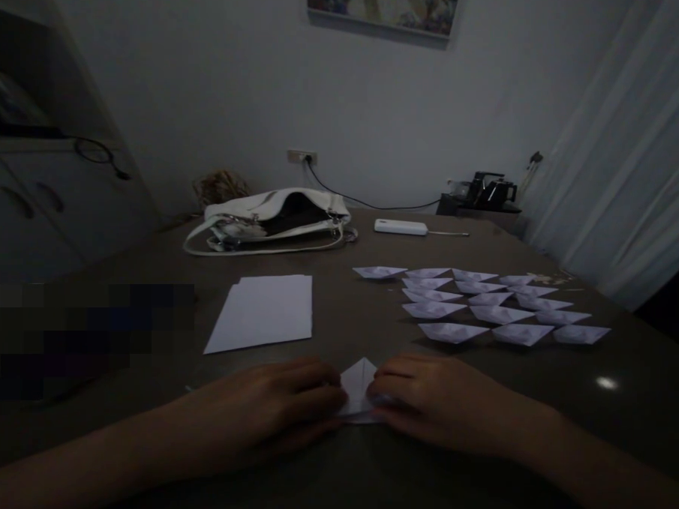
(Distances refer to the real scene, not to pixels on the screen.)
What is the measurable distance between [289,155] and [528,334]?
4.830 ft

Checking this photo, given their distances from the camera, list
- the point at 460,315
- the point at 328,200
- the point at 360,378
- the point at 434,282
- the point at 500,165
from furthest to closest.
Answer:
the point at 500,165 > the point at 328,200 > the point at 434,282 > the point at 460,315 > the point at 360,378

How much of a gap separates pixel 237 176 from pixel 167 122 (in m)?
0.34

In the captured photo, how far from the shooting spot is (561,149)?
1080 millimetres

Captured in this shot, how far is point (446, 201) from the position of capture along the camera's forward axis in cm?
136.4

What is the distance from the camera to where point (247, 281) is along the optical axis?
0.42 metres

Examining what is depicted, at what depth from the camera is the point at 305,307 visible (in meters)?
0.35

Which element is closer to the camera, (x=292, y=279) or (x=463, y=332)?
(x=463, y=332)

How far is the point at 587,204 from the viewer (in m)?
0.92

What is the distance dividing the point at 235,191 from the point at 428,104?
1.13 metres

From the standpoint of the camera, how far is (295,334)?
0.30 metres

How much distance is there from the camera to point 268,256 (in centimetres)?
56.2

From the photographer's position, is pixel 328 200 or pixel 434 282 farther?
pixel 328 200

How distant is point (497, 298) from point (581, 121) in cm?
152.4

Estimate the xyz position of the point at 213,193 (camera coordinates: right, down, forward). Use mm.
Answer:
(-600, -402, 1374)

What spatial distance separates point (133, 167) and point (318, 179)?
2.470 feet

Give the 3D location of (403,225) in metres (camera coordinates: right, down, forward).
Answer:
(0.177, -0.108, 0.644)

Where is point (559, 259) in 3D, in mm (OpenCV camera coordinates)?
(1174, 35, 1057)

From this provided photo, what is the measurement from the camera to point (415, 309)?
1.041ft

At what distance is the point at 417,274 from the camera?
407 mm

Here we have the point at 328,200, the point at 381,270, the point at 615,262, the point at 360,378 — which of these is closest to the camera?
the point at 360,378

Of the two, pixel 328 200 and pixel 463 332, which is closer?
pixel 463 332

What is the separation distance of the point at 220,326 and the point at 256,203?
16.49 inches
